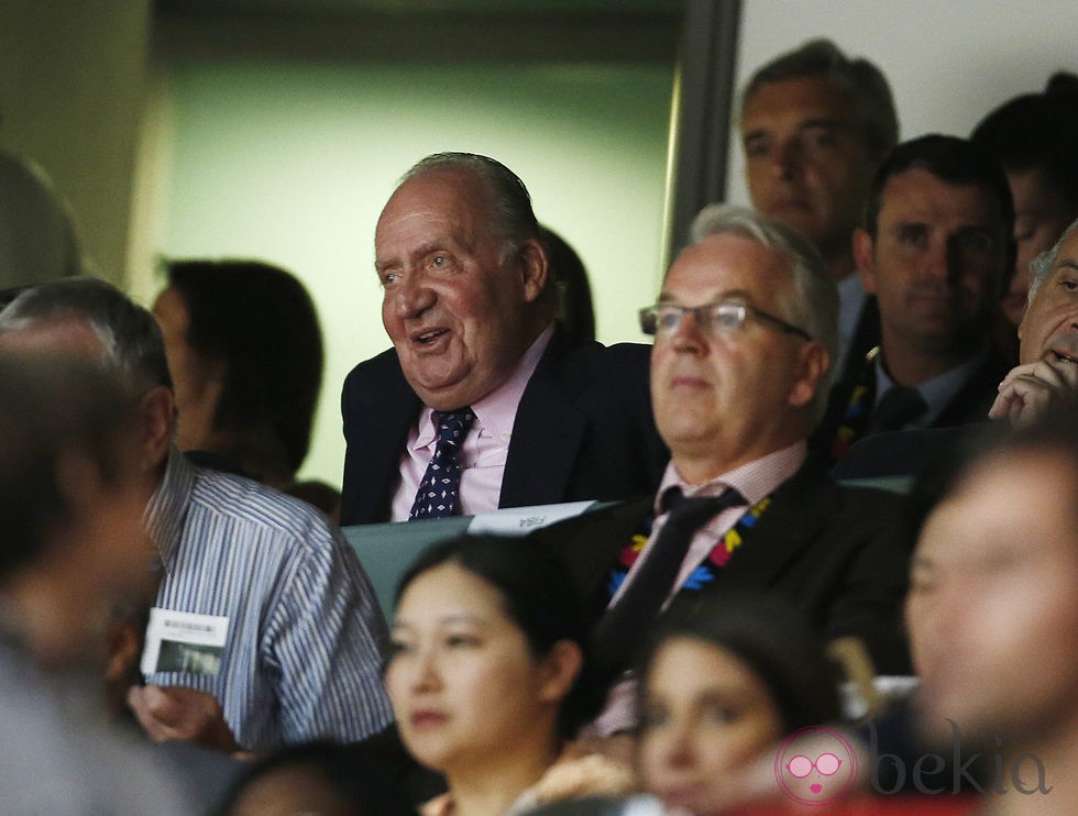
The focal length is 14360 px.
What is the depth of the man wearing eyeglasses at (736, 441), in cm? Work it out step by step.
Edges: (715, 205), (905, 674)
Real size ~ 40.4 cm
Apparent size = sqrt((905 - 715)**2 + (674 - 205)**2) = 506 px
Distance from the camera = focal length * real size / apparent size = 14360 * 40.4 / 506 = 1146.5 cm
